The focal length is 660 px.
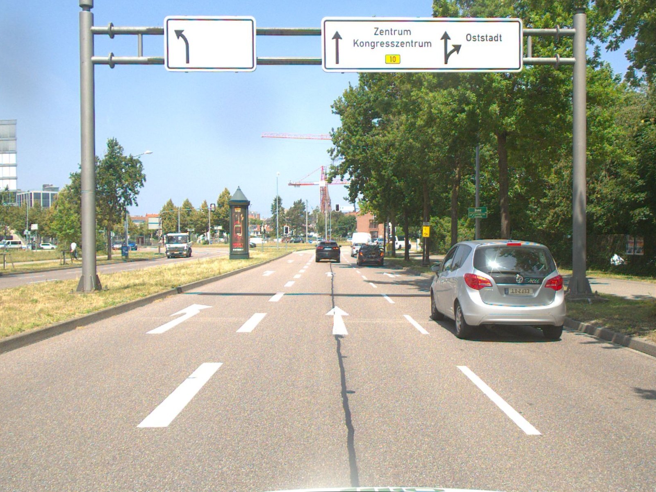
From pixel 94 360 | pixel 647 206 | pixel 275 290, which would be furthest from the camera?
pixel 647 206

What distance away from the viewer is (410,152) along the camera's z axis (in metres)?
33.2

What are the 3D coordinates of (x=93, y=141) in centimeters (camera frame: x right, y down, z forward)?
(-577, -246, 1655)

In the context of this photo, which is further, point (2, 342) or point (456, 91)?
point (456, 91)

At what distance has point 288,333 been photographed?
1106 cm

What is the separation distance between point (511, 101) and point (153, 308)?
13.3m

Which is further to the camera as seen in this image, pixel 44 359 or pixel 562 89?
pixel 562 89

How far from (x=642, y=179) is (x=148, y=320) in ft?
68.4

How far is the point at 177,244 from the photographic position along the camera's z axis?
72.3 meters

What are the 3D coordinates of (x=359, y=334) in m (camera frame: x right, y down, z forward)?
(0.53, 1.41, 11.05)

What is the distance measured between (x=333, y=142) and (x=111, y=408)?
3471cm

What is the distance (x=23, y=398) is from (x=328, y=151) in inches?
1359

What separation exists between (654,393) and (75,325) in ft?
29.9

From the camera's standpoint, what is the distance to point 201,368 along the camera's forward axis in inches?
317

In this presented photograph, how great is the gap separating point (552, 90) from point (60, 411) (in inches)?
670

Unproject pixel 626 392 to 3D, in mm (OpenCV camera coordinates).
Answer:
(3120, 1459, 6796)

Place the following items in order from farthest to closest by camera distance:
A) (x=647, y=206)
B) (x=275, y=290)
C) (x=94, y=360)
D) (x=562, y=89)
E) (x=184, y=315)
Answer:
(x=647, y=206), (x=275, y=290), (x=562, y=89), (x=184, y=315), (x=94, y=360)

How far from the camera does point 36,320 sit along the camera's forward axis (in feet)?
36.1

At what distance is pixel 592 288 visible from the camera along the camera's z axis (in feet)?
65.3

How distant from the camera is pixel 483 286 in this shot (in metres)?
9.88

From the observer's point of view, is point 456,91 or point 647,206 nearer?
point 456,91

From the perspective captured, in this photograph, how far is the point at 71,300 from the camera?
1501cm

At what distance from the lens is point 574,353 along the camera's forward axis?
30.7 feet
